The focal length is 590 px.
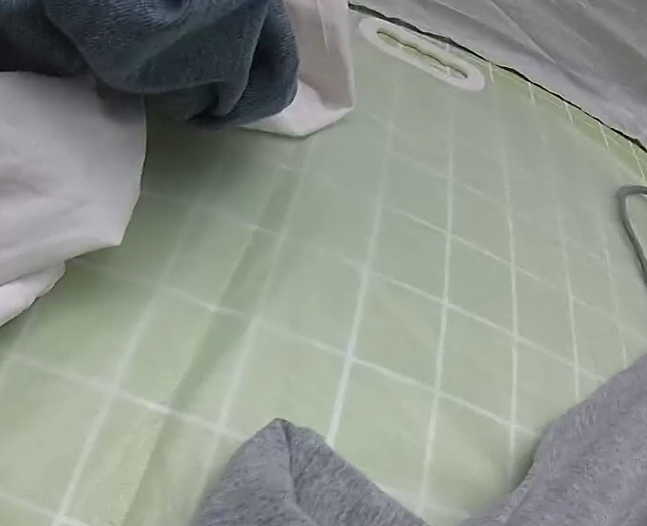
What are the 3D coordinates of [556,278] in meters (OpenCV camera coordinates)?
(0.130, 0.002, 0.309)

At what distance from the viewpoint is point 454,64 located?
0.431 metres

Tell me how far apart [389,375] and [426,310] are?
4.2 cm

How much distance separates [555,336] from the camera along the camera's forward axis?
279 mm

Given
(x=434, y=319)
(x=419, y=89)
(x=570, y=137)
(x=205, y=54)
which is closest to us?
(x=205, y=54)

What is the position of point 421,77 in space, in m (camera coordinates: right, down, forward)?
(0.072, -0.133, 0.397)

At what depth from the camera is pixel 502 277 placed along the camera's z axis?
0.953 ft

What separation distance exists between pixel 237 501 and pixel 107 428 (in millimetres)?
50

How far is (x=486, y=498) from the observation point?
8.16 inches

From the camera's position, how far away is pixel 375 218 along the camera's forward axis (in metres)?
0.282

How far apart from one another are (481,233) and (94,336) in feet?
0.670

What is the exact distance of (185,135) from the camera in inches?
10.92

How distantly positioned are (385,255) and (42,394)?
16.0cm

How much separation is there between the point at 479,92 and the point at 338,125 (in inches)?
6.15

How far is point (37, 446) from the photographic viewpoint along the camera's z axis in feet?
0.532

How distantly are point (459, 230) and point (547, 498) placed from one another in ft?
0.470

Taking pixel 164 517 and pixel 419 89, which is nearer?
pixel 164 517

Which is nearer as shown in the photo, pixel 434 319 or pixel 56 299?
pixel 56 299

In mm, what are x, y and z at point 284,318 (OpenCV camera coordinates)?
(-15, 21, 226)

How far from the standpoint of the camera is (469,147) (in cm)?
35.9

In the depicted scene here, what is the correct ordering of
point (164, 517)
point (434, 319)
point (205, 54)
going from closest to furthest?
point (164, 517)
point (205, 54)
point (434, 319)

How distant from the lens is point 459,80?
1.365 feet

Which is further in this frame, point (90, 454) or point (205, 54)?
point (205, 54)
